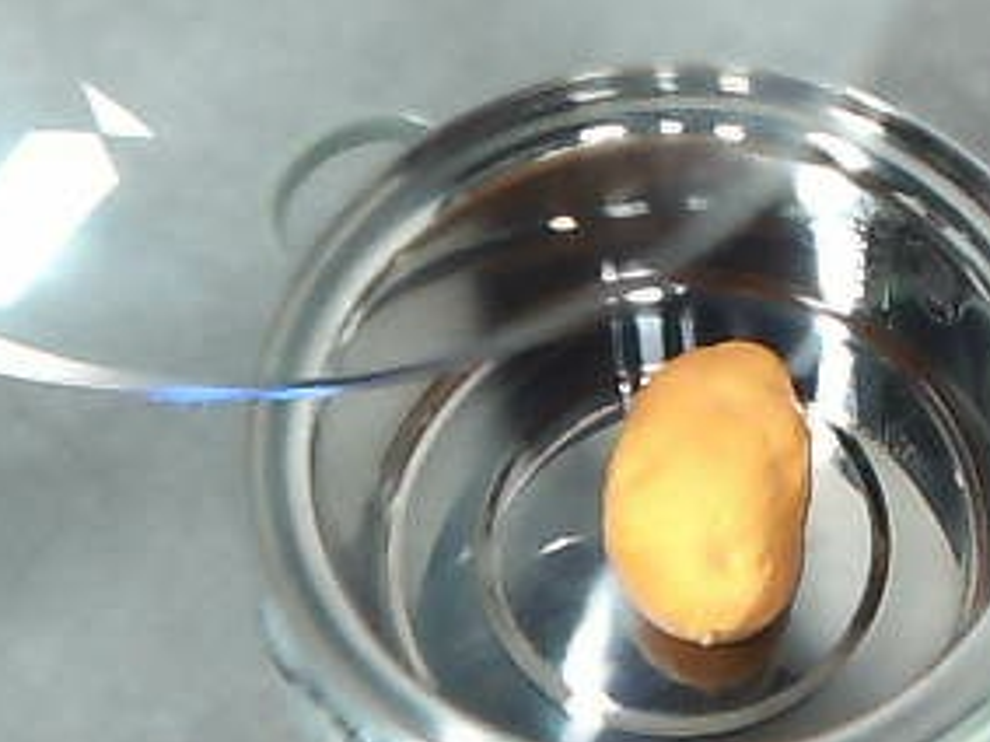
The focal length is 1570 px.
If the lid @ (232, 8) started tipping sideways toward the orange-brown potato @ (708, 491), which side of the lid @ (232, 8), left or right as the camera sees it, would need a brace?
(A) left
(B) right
B

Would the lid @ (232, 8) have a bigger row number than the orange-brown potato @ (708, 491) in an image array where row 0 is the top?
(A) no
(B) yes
A

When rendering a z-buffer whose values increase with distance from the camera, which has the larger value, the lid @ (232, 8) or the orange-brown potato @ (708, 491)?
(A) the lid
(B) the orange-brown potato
A

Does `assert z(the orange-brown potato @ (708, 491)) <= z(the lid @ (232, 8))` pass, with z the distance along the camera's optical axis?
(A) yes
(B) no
A

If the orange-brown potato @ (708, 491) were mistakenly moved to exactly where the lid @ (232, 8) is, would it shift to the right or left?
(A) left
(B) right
A

